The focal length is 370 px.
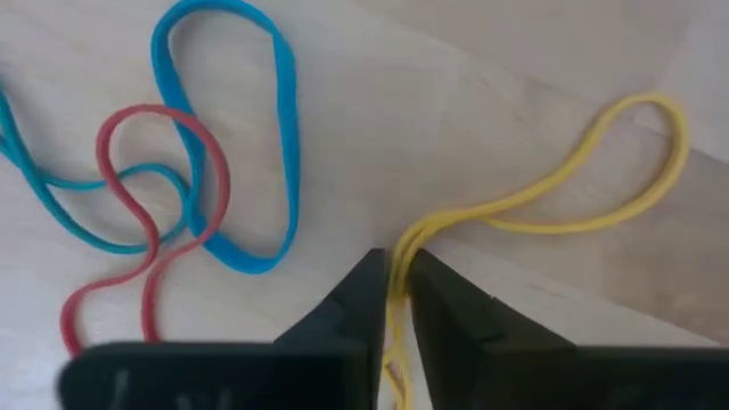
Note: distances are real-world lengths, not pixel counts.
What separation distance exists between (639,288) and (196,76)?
0.139m

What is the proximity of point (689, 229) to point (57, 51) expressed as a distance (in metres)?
0.179

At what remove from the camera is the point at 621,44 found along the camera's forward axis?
0.297 feet

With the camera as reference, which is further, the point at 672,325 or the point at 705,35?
the point at 672,325

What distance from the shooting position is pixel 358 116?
0.323 feet

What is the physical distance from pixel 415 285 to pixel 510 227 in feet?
0.105

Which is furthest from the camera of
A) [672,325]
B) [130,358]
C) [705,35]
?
[672,325]

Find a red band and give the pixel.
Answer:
(215, 155)

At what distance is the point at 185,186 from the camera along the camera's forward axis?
0.106m

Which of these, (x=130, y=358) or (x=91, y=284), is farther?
(x=91, y=284)

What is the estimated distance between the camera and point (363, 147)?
0.101 meters

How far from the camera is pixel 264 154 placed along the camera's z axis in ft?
0.336

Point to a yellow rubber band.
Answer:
(592,195)

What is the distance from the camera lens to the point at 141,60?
97mm

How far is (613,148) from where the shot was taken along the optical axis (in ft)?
0.321

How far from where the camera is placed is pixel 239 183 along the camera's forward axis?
0.105 meters

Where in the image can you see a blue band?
(238, 160)

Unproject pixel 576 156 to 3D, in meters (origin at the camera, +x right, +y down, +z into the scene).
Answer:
(0.057, -0.012, 0.098)

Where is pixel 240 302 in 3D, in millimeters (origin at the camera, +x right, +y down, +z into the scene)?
(-39, 31, 116)

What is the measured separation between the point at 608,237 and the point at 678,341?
0.142 ft
